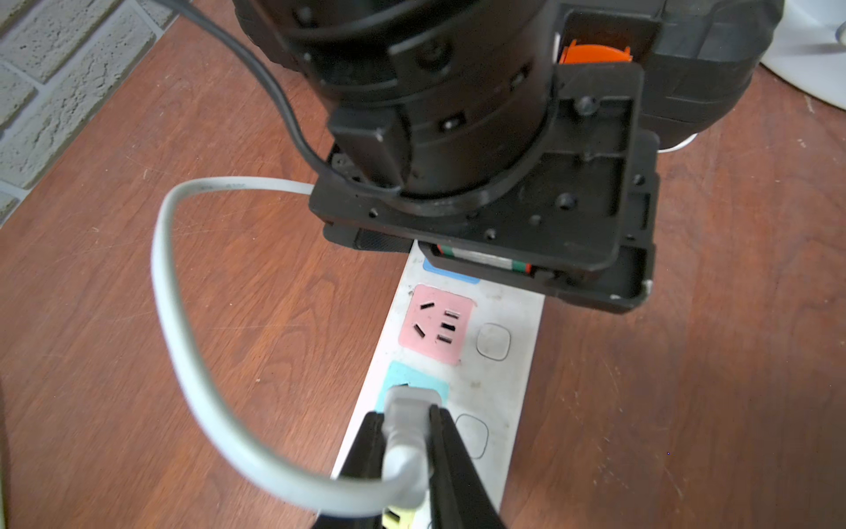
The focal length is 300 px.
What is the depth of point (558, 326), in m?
0.176
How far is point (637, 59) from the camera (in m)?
0.158
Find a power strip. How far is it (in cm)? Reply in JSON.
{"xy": [503, 389], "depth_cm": 15.8}
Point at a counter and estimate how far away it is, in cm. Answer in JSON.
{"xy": [687, 366], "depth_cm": 15.9}
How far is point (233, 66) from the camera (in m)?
0.315
